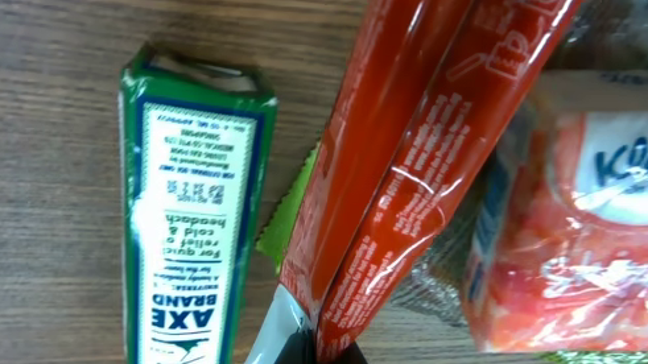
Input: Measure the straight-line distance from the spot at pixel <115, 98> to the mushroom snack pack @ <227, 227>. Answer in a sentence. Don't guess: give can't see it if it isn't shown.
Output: can't see it
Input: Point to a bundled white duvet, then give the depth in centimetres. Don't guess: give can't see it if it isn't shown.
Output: can't see it
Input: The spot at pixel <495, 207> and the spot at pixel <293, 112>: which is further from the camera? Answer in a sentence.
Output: The spot at pixel <293, 112> is more distant.
